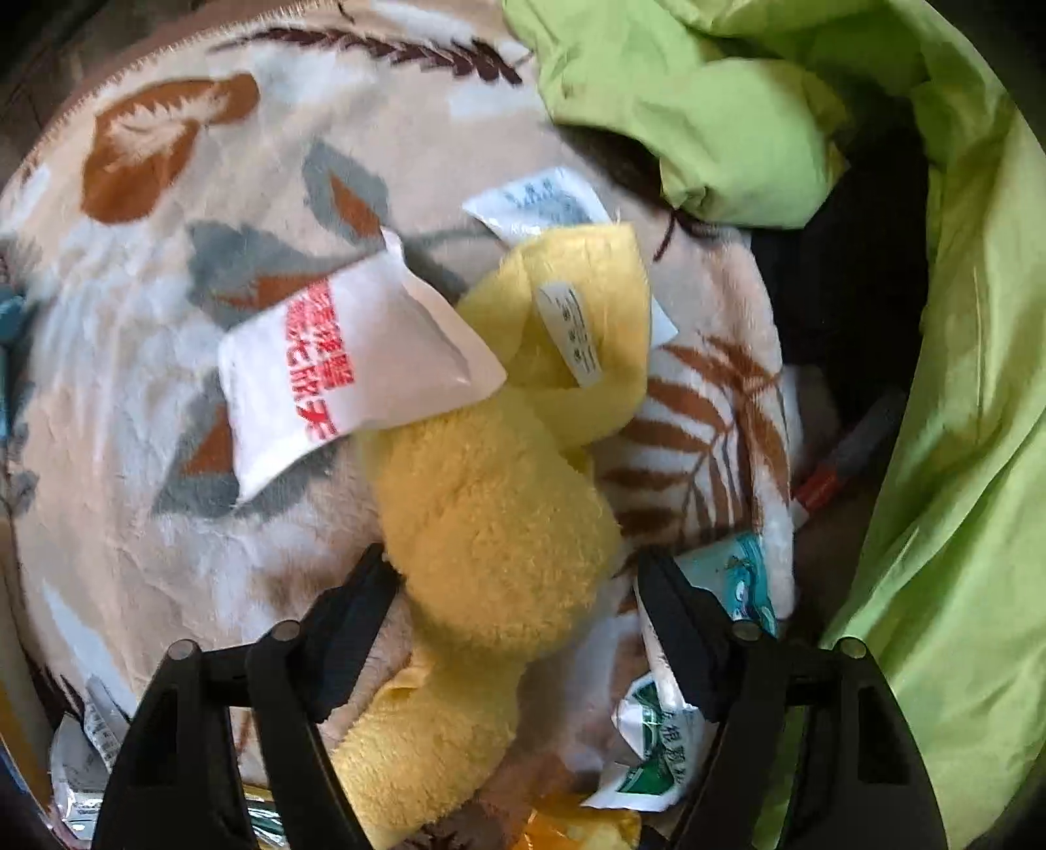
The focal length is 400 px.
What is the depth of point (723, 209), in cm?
14.1
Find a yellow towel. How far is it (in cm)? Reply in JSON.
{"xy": [497, 510], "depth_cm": 7.8}
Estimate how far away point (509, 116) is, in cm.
16.1
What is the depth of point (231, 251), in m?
0.105
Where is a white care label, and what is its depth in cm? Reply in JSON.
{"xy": [573, 334], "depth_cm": 11.7}
